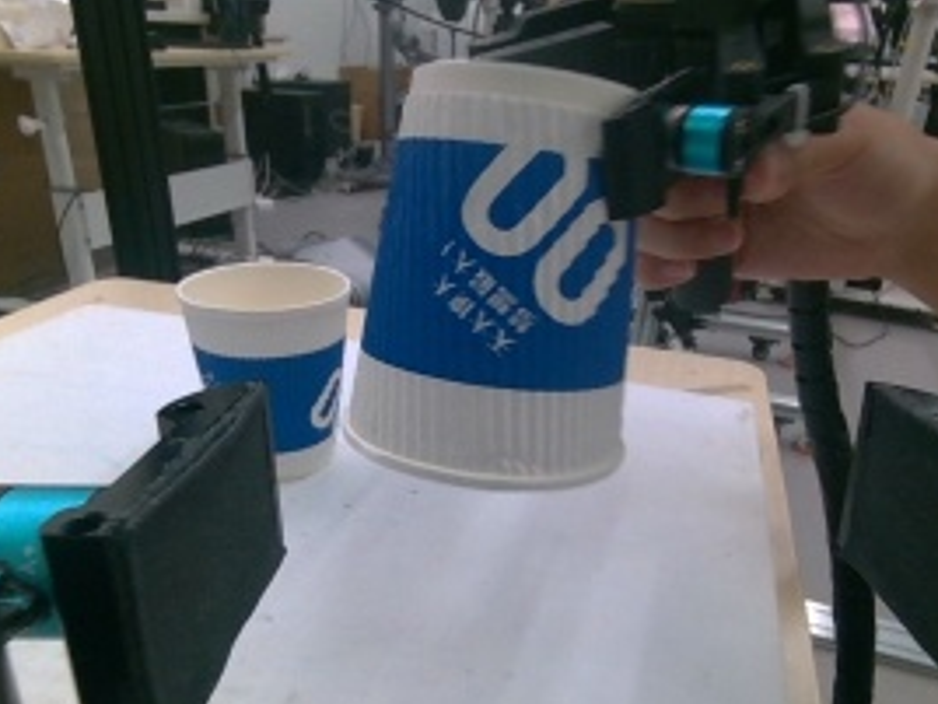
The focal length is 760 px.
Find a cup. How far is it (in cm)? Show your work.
Pixel: (484, 401)
Edge pixels: (481, 486), (511, 63)
Size in pixels = √((511 − 481)² + (486 − 63)²) = 424 px
True size ≈ 9.3 cm
Distance = focal length × true size ÷ size in pixels = 760 × 9.3 ÷ 424 = 16.7 cm
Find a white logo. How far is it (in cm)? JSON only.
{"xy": [505, 243], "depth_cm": 16.6}
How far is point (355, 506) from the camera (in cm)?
36.1
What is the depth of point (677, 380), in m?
0.526
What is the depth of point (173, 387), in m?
0.465
